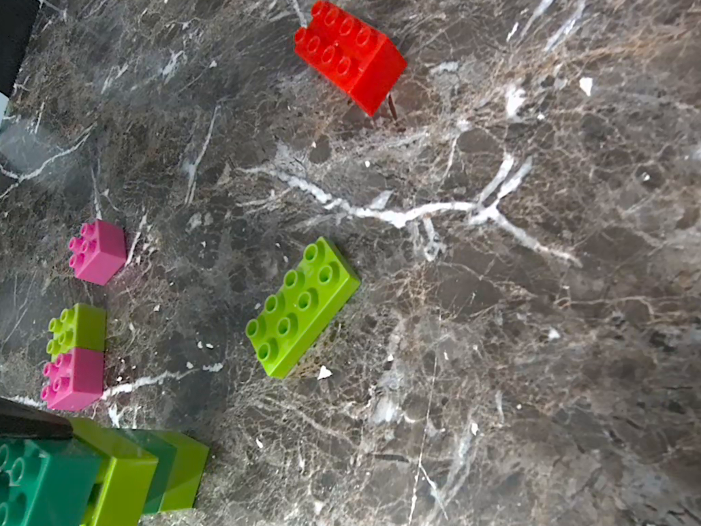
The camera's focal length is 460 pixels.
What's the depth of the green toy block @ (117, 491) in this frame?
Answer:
The camera is 20.8 centimetres from the green toy block @ (117, 491).
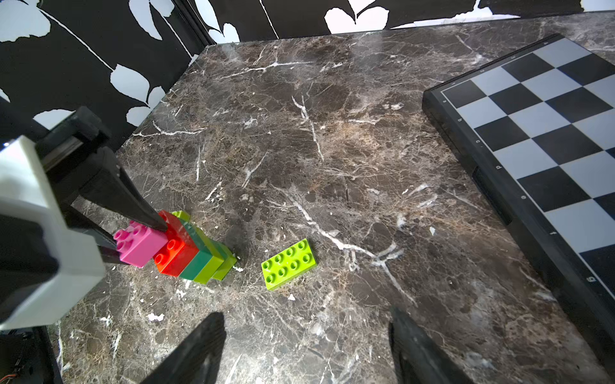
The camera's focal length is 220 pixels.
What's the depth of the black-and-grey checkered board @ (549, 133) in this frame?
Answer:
The camera is 19.6 centimetres from the black-and-grey checkered board @ (549, 133).
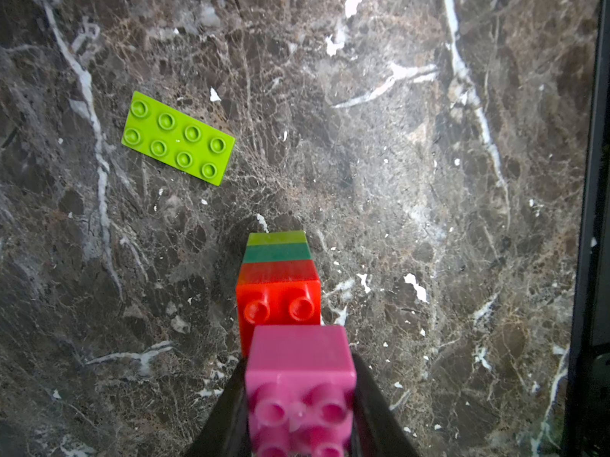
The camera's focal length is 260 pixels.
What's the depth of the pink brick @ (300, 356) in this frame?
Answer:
The camera is 7.8 centimetres from the pink brick @ (300, 356).
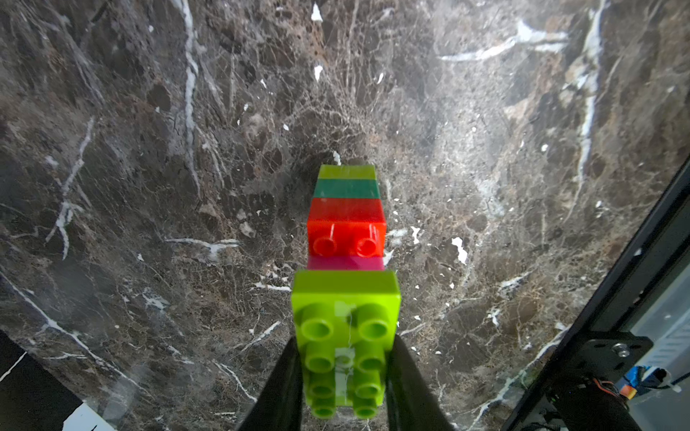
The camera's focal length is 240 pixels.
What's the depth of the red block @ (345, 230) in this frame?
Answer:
The camera is 9.7 centimetres from the red block @ (345, 230).
